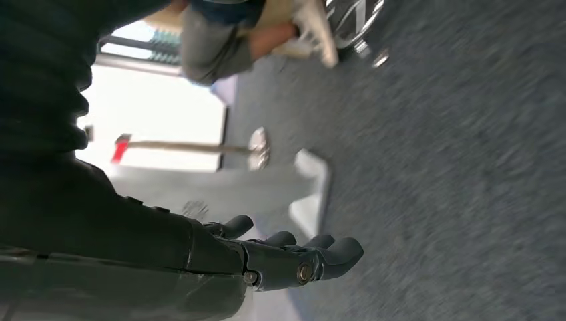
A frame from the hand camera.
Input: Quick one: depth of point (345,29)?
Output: 112.4 cm
